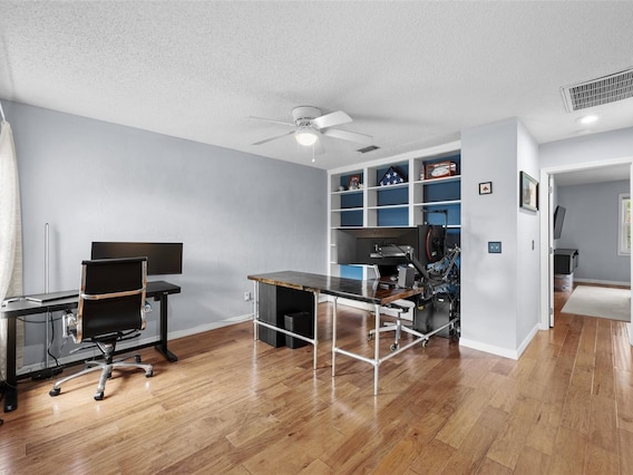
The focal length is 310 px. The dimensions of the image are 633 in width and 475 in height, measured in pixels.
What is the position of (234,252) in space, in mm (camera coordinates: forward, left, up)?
(4508, 1153, -211)

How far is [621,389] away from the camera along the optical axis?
248 centimetres

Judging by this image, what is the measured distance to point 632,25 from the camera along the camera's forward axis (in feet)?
5.61

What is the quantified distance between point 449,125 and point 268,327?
3019mm

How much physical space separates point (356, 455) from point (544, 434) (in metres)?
1.24

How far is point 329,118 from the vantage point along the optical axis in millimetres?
2612

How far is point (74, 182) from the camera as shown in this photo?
3252 mm

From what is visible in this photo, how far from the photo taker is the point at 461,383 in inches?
105

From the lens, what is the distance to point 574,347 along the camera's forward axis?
3416mm

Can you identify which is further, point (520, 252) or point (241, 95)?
point (520, 252)

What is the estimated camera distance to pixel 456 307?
12.7ft

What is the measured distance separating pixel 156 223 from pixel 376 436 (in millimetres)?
3240

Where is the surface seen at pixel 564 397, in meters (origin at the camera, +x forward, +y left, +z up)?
(2.39, -1.95, -1.25)

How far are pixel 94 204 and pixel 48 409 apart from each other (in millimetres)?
1914

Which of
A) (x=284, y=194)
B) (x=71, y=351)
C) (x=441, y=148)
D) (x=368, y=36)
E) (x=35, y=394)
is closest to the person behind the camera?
(x=368, y=36)

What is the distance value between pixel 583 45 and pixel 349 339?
3.32m

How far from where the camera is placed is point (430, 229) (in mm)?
3021

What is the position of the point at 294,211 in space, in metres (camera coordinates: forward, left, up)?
(5.28, 0.35, 0.44)

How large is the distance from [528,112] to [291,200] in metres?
3.39

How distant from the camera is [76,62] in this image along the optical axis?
227 cm

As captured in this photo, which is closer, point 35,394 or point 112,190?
point 35,394

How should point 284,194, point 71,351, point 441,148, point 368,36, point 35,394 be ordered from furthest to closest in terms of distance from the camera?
point 284,194, point 441,148, point 71,351, point 35,394, point 368,36

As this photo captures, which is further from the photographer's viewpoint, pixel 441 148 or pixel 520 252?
pixel 441 148
